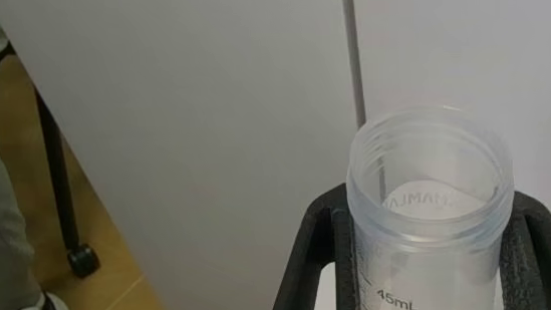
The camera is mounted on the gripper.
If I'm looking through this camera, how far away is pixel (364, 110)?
About 38 cm.
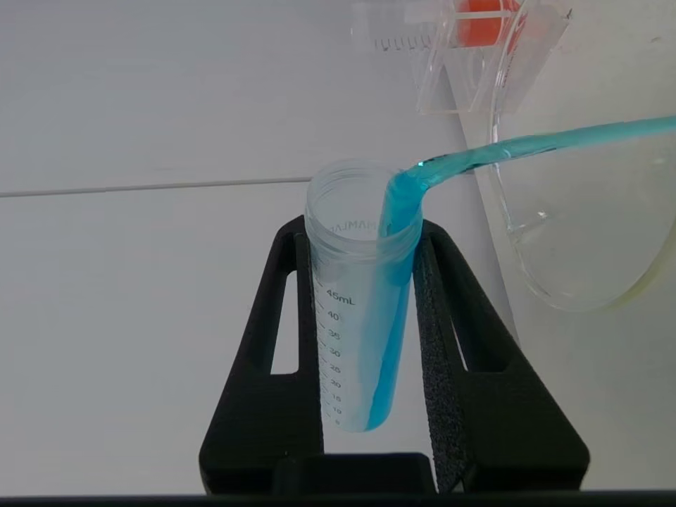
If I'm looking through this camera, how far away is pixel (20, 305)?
About 36 cm.
